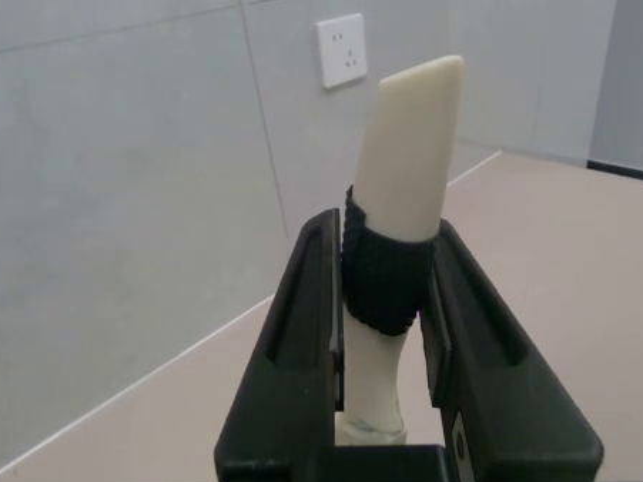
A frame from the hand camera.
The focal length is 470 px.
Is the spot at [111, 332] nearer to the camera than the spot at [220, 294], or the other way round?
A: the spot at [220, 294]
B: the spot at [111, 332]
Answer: B: the spot at [111, 332]
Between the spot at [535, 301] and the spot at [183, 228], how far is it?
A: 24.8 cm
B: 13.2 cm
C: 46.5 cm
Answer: C: 46.5 cm
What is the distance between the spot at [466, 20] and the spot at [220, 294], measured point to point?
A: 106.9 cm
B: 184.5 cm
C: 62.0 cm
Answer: C: 62.0 cm
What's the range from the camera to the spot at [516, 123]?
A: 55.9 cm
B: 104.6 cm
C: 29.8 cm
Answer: B: 104.6 cm
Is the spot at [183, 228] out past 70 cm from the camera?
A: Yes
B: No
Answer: B: No
